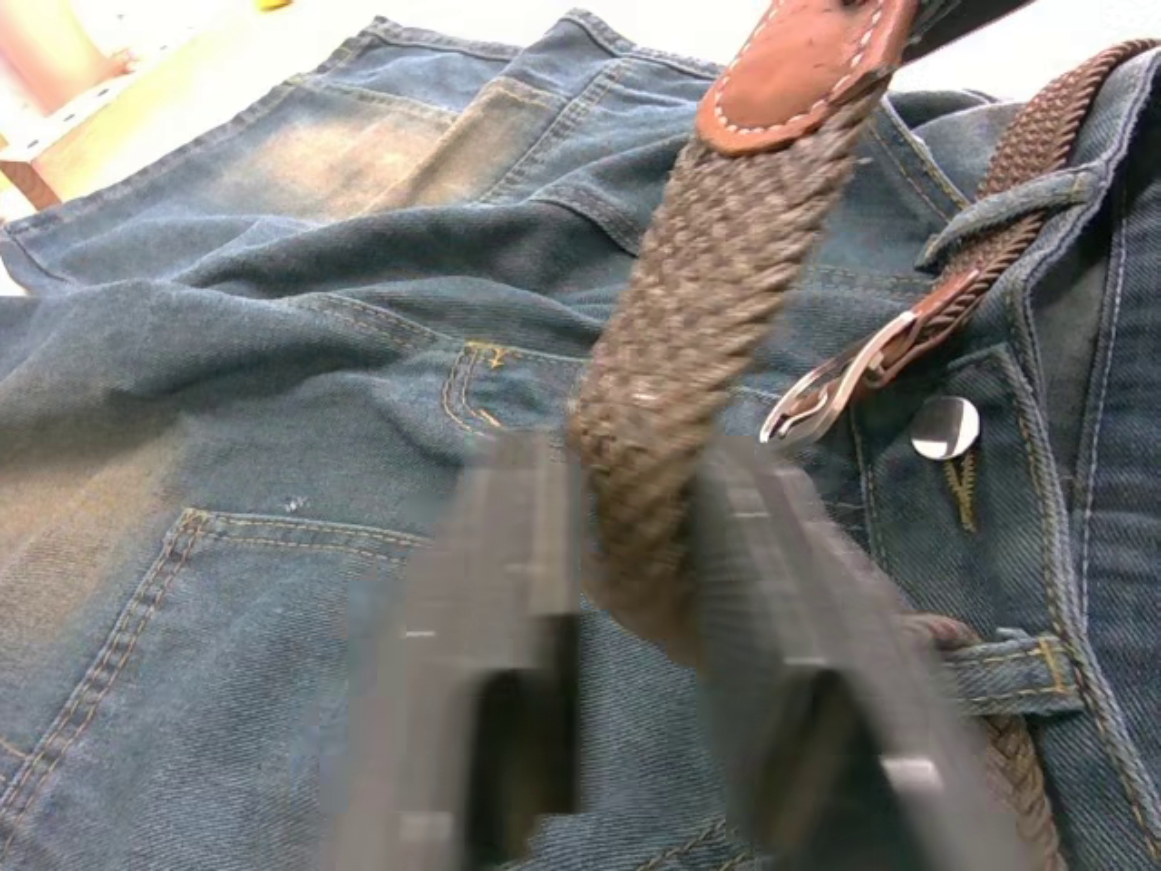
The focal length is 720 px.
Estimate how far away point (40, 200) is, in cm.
44.4
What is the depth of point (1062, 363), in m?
0.19
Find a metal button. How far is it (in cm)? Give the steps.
Pixel: (946, 427)
Endpoints: (911, 429), (978, 429)
Apparent size = 978 − 911 = 67 px
True size ≈ 1.6 cm
Distance = focal length × true size ÷ apparent size = 720 × 1.6 ÷ 67 = 17.2 cm
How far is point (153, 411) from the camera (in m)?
0.28
